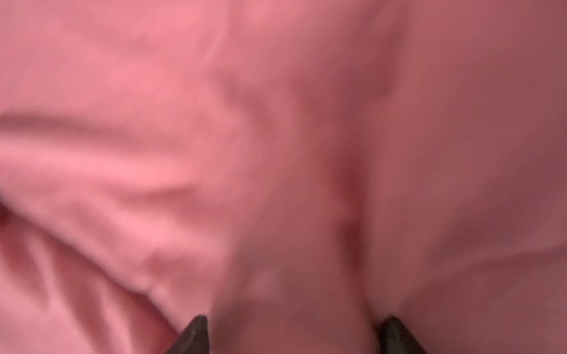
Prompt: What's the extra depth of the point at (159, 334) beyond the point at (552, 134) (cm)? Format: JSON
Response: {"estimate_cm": 5.5}

